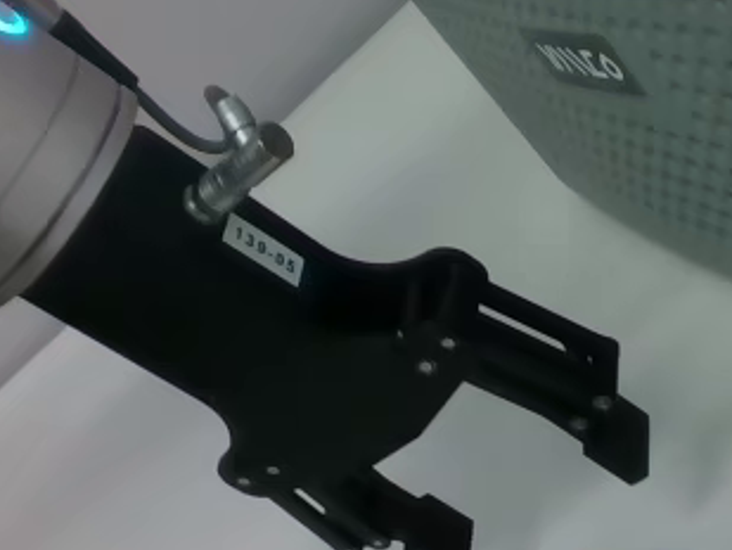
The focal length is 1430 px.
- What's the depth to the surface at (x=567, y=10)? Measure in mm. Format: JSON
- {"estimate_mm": 364}
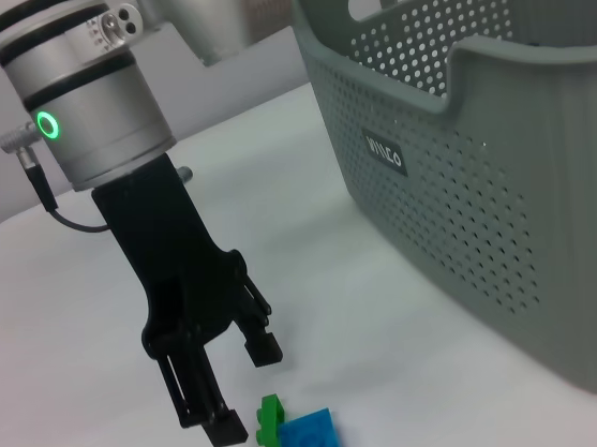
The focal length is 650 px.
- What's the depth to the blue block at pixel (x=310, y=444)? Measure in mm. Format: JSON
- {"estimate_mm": 358}
